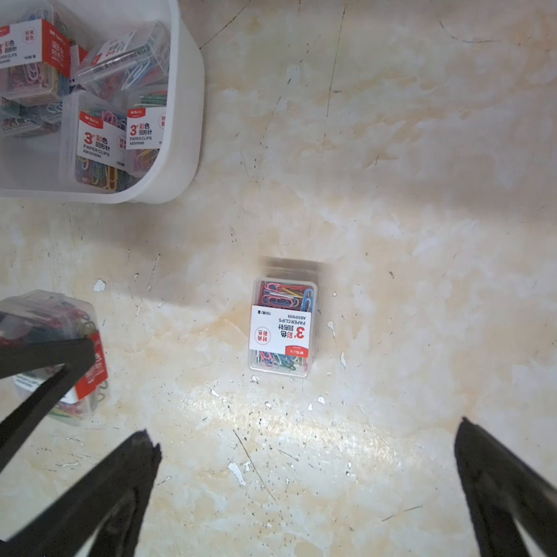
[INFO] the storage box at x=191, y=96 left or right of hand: left
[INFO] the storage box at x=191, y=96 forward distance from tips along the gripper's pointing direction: 210 mm
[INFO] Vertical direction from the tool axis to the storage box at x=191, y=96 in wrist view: up
